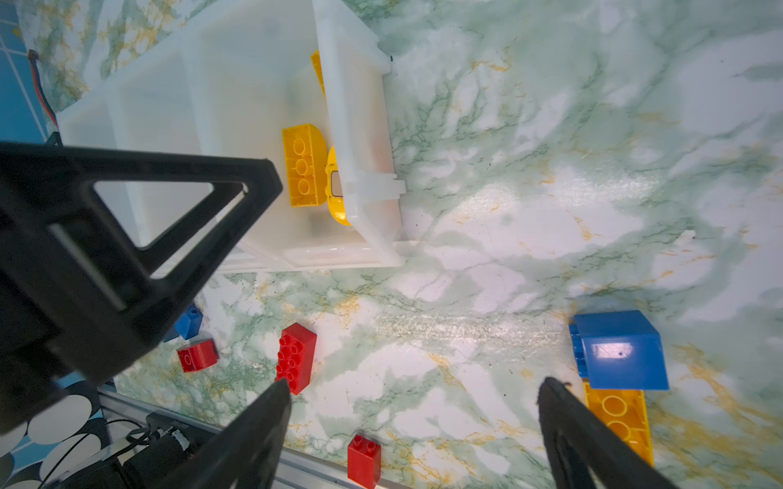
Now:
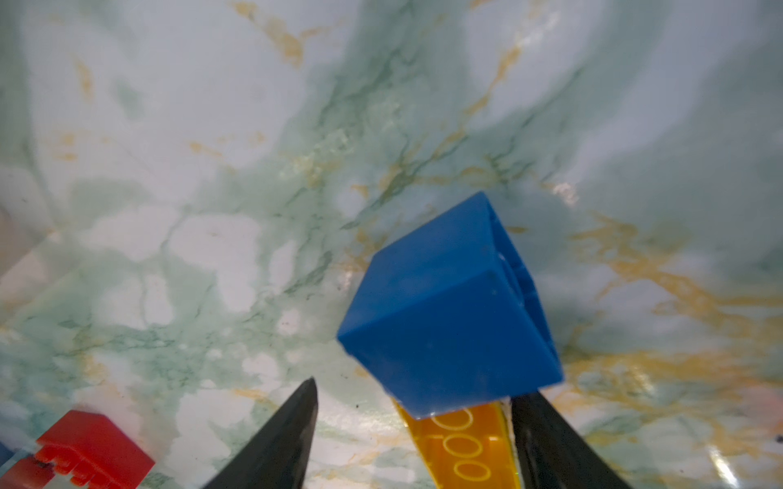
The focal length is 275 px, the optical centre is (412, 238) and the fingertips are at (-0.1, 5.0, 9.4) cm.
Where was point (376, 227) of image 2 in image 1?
[582, 304]
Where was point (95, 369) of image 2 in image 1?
[349, 306]
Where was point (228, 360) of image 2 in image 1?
[445, 334]
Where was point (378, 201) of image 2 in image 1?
[589, 295]
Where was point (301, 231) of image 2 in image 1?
[544, 291]
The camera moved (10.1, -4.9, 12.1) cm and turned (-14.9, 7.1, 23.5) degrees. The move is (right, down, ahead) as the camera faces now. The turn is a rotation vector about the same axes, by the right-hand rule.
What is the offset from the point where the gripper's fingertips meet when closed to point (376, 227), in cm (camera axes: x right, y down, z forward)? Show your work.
Match in image 1: (582, 304)
Lens distortion: small
Corrected for the turn = (582, 304) rotated by (14.9, -7.1, -23.5) degrees = (536, 170)
Shift in x = 536 - 376 = 160 px
Pixels from centre = 536 - 412 = 124 px
Depth = (focal length × move right - pixels from centre × move ahead) / shift = (275 × 10.1 - 124 × 12.1) / 160 = (2777.5 - 1500.4) / 160 = 1277.1 / 160 = 8.0 cm
Right of the camera = (x - centre x) × depth / focal length = (376 - 412) × 8.0 / 275 = -1.0 cm
Down from the camera = (y - centre y) × depth / focal length = (227 - 238) × 8.0 / 275 = -0.3 cm
From the fingertips = (right, down, depth) - fingertips = (-1.0, -0.3, 8.0) - (-0.1, 5.0, 9.4) = (-0.9, -5.3, -1.4) cm
Between the fingers? no
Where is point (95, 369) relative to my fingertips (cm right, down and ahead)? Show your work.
Match in image 1: (349, 306)
Lens distortion: small
Corrected for the turn = (349, 306) rotated by (14.9, -7.1, -23.5) degrees = (334, 262)
Shift in x = 334 - 95 = 239 px
Pixels from centre = 334 - 412 = -78 px
Depth = (focal length × move right - pixels from centre × move ahead) / shift = (275 × 10.1 - (-78) × 12.1) / 239 = (2777.5 - (-943.8)) / 239 = 3721.3 / 239 = 15.6 cm
Right of the camera ≈ -18.1 cm
Down from the camera ≈ 7.0 cm
From the fingertips = (right, down, depth) - fingertips = (-18.1, 7.0, 15.6) - (-0.1, 5.0, 9.4) = (-18.0, 2.0, 6.2) cm
Between the fingers? no
